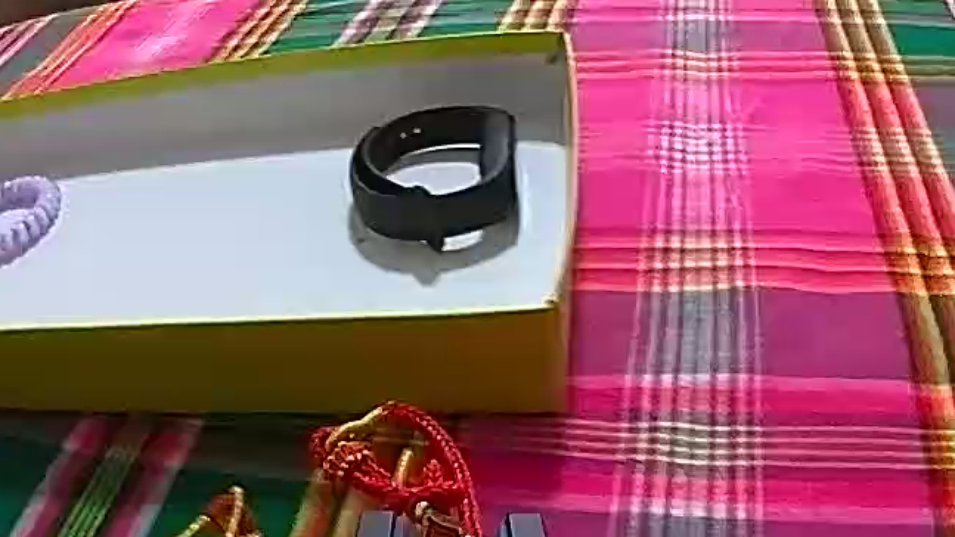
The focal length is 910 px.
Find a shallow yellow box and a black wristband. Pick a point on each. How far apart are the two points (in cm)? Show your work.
Shallow yellow box: at (205, 266), depth ≈ 28.1 cm
Black wristband: at (402, 213), depth ≈ 26.4 cm
Gap across the image ≈ 6.5 cm
Depth gap = 28.1 - 26.4 = 1.7 cm
Distance = √(gap across the image² + depth gap²) = √(6.5² + 1.7²) = 6.7 cm
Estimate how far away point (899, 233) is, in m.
0.245
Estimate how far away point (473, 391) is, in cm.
21.2
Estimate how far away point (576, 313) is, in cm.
24.2
